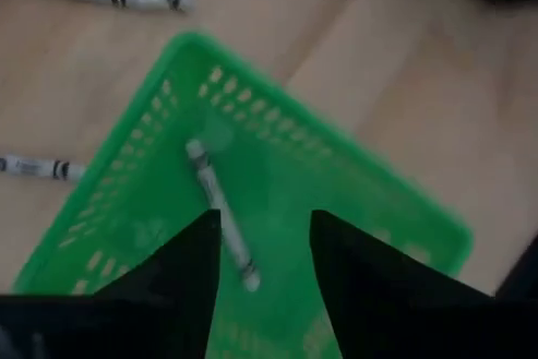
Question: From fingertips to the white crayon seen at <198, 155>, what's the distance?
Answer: 73 millimeters

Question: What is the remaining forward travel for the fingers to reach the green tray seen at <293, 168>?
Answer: 81 millimeters

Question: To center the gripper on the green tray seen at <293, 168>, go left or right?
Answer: right

